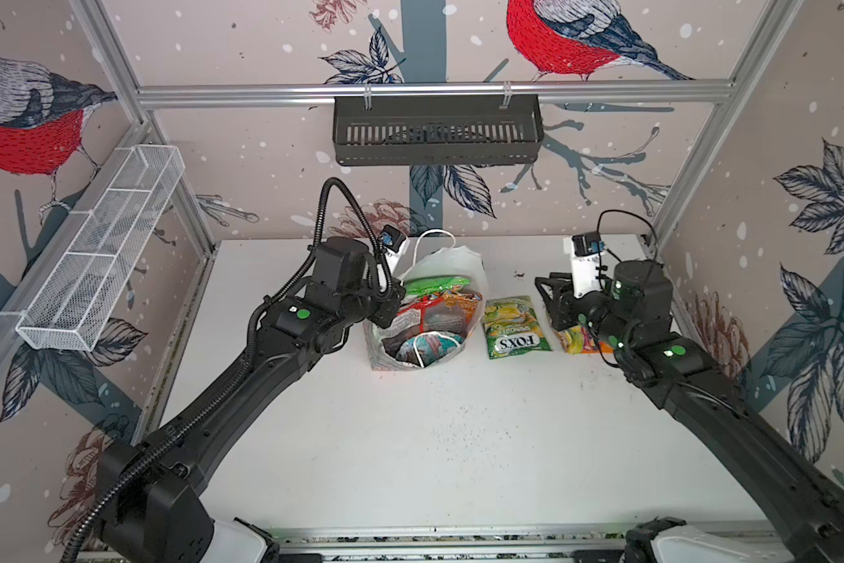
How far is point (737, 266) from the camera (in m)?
0.94
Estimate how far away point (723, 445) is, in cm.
55.6
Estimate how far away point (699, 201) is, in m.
1.12
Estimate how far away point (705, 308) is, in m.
1.07
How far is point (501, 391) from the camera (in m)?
0.97
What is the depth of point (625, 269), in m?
0.60
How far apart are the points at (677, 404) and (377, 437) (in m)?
0.55
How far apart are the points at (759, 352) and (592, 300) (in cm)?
47.4
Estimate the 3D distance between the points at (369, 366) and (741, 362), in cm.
76.0
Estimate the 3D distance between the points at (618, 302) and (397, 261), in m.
0.31
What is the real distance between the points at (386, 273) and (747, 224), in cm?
75.4
